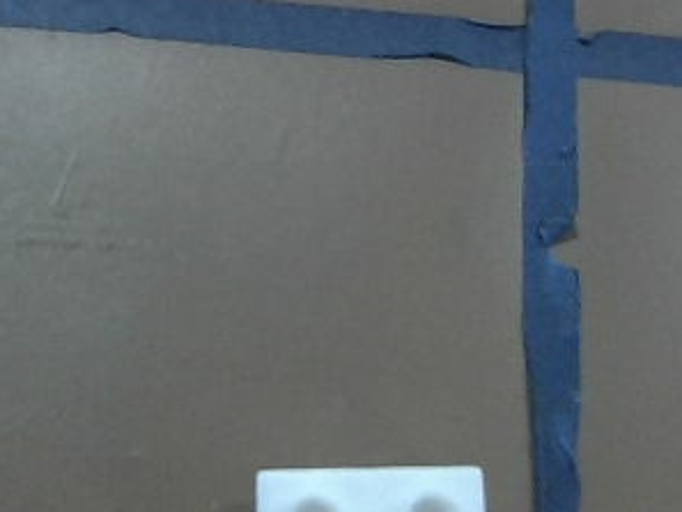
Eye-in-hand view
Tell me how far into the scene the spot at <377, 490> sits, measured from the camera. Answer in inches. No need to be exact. That's 6 in.
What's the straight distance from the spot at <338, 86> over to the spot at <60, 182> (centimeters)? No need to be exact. Around 5 cm, point to point.
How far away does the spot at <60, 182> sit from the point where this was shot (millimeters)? 185 mm, roughly.
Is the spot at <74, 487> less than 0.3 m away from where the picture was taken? Yes.
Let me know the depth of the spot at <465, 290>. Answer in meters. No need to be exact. Looks like 0.19 m.
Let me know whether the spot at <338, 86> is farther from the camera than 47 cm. No.
